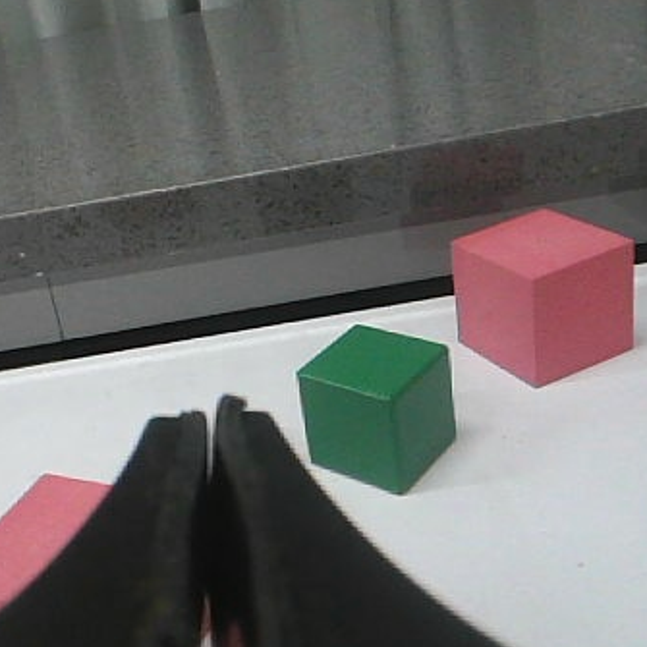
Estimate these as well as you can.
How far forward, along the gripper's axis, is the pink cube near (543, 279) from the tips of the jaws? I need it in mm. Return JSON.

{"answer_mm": 306}

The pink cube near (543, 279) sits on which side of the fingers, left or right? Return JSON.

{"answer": "right"}

